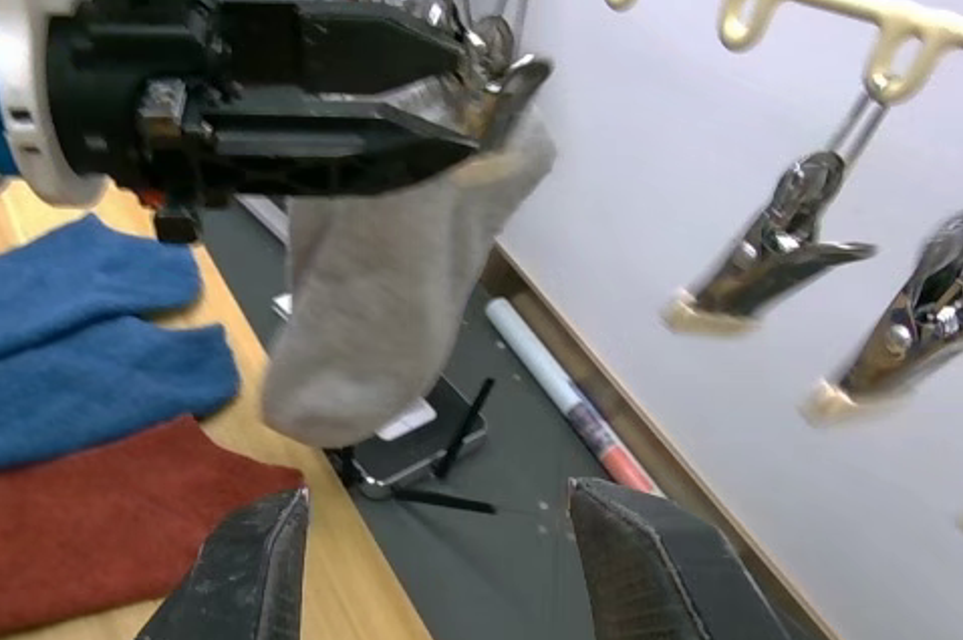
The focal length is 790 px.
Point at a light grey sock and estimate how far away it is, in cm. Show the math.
Location: (385, 266)
Endpoints: (291, 210), (465, 303)
Span in pixels = sqrt((465 - 291)^2 + (303 - 210)^2) = 197 px
Actual span: about 8.2 cm
Depth = focal length * actual span / span in pixels = 790 * 8.2 / 197 = 32.9 cm
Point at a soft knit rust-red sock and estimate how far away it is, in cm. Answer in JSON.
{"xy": [89, 530], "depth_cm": 34.6}
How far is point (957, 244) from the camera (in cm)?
18.1
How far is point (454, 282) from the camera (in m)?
0.317
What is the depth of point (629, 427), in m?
1.222
